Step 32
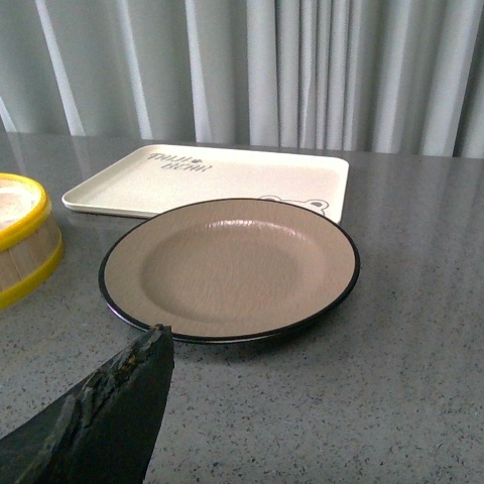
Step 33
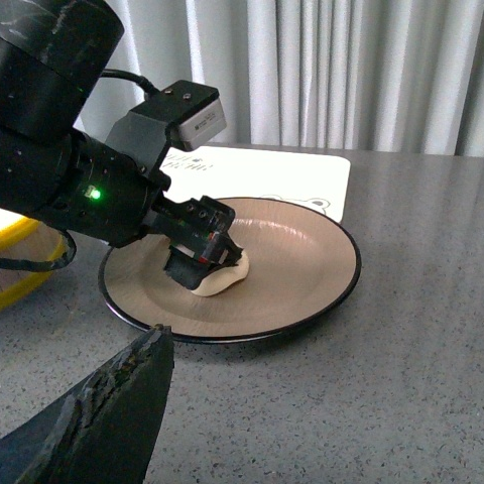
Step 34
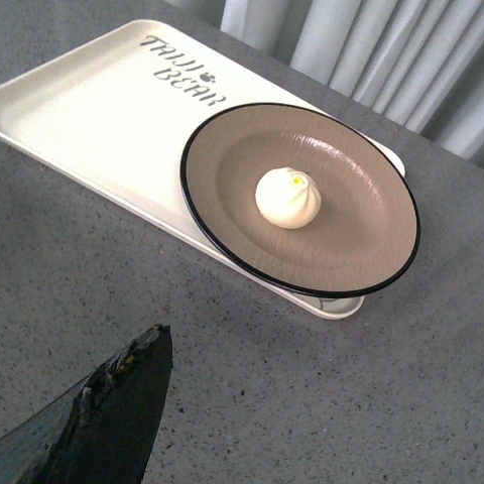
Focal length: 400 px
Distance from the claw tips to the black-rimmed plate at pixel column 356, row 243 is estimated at 269 mm.
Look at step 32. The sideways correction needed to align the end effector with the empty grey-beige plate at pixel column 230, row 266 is 72 mm to the left.
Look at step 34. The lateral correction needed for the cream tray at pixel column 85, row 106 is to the left.
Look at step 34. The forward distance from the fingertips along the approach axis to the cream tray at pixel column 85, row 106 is 338 mm.
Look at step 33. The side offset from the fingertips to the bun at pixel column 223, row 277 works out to 70 mm to the left.
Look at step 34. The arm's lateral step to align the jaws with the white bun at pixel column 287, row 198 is 15 mm to the left.
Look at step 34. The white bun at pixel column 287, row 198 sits 334 mm from the camera.
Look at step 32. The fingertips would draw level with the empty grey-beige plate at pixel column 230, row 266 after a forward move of 248 mm.
